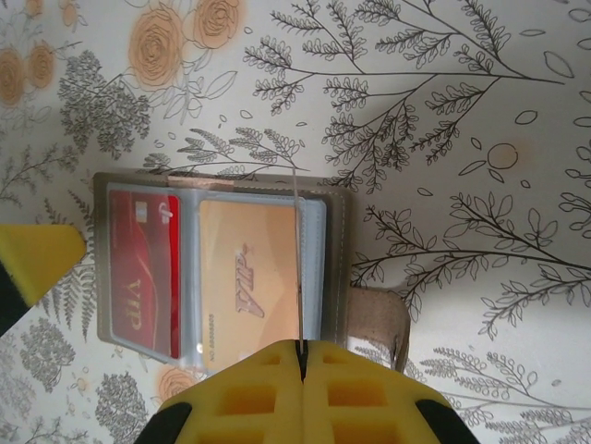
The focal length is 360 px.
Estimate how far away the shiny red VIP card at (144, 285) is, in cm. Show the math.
True size ~ 8.7 cm
Opposite edges: (144, 192), (144, 346)
Size in pixels = 346 - 192 = 154 px
Distance = focal length * true size / size in pixels = 360 * 8.7 / 154 = 20.3 cm
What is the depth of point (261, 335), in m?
0.16
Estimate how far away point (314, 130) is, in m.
0.15
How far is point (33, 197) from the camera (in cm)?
25.5
